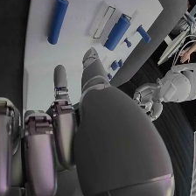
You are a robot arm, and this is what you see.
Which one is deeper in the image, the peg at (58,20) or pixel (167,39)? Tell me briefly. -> Pixel (167,39) is further.
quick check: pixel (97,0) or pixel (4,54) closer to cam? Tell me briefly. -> The closer one is pixel (4,54).
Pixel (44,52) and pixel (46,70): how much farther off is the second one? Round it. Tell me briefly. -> Roughly 0.03 m.
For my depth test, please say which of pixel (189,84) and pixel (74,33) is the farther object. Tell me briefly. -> Pixel (189,84) is the farther one.
